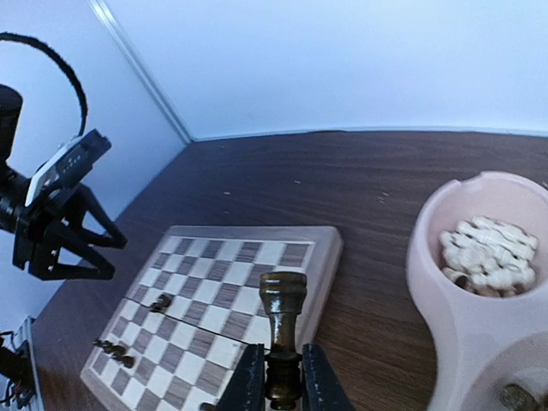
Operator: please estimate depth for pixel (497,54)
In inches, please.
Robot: Approximately 11 in.
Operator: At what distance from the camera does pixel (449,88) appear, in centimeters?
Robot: Approximately 35 cm.
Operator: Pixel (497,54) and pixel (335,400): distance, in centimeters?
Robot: Approximately 42 cm.
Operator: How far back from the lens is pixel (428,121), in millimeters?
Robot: Approximately 405 mm.
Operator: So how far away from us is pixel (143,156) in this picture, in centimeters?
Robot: Approximately 78 cm.
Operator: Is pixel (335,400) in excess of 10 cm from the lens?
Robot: No.
